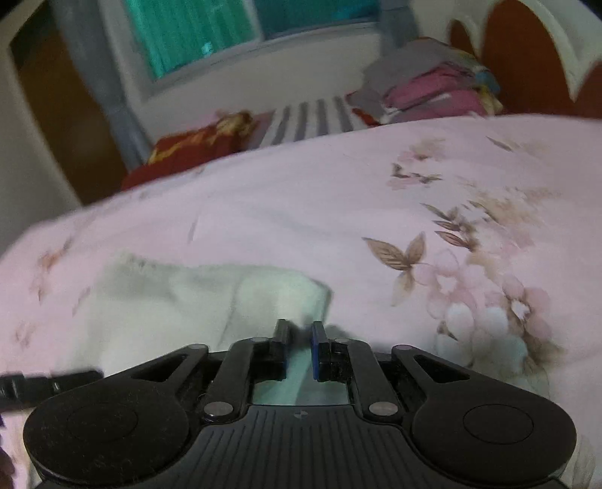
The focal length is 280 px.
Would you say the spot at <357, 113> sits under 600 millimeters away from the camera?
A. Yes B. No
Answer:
B. No
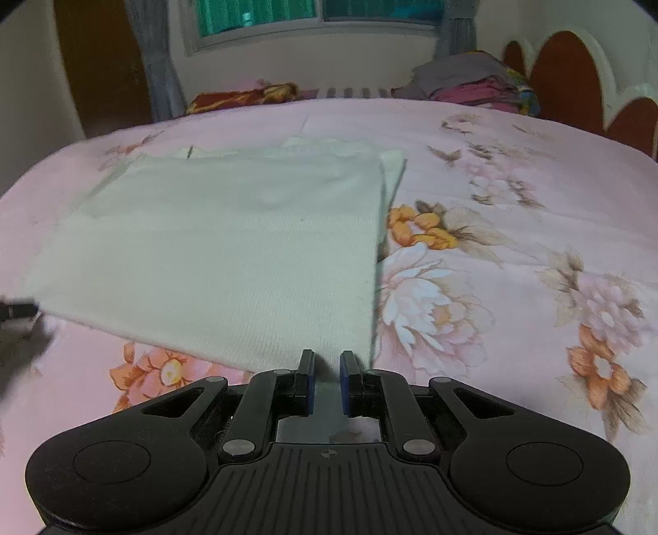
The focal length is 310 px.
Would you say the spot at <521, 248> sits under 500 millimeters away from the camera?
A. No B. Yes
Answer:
B. Yes
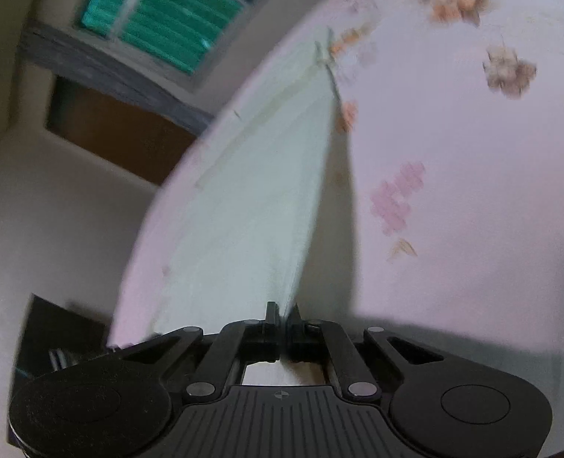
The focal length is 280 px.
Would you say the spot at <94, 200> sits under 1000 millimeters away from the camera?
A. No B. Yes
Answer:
A. No
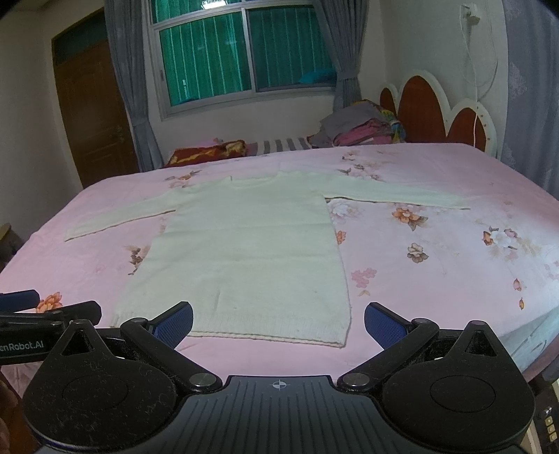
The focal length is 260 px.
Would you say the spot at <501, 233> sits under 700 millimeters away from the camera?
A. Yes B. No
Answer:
A. Yes
